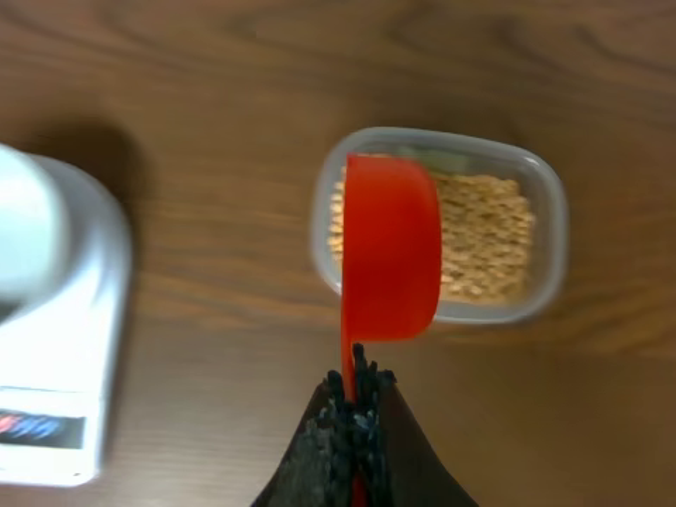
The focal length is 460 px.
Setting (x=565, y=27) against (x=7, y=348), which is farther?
(x=565, y=27)

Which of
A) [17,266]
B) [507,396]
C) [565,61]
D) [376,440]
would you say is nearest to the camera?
[376,440]

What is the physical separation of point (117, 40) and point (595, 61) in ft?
1.357

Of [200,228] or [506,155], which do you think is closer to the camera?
[506,155]

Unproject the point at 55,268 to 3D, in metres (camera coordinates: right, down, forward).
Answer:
(-0.164, 0.009, 0.264)

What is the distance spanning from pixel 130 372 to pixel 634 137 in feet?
1.502

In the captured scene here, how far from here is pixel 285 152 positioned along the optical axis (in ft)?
1.207

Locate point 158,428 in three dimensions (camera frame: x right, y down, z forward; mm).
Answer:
(-129, 126, 329)

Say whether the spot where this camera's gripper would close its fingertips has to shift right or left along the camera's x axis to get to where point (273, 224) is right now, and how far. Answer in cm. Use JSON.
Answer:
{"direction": "left", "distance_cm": 5.1}

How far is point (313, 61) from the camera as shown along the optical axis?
0.382 metres

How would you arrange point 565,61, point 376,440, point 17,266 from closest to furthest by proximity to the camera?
1. point 376,440
2. point 17,266
3. point 565,61

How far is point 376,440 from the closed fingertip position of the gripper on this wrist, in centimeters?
2.7

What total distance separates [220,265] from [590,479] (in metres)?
0.327

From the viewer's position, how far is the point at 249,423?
1.097ft

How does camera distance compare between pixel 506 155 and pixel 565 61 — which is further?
pixel 565 61

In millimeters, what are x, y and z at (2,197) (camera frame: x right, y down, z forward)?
(-223, -37, 303)

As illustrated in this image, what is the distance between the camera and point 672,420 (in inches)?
14.02

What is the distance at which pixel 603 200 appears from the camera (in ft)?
1.253

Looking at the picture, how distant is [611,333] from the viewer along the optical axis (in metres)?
0.364

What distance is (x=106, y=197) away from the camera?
13.12 inches

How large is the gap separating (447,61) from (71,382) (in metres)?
0.383

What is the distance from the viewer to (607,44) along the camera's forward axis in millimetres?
409

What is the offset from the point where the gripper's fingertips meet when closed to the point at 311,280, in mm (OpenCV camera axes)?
(-21, -13, 259)

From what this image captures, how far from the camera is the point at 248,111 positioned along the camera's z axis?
37.1 cm

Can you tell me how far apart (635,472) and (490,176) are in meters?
0.255

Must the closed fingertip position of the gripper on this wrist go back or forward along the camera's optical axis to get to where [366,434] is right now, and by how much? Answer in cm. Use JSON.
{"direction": "back", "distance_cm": 2.2}

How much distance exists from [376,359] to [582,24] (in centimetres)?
35.4
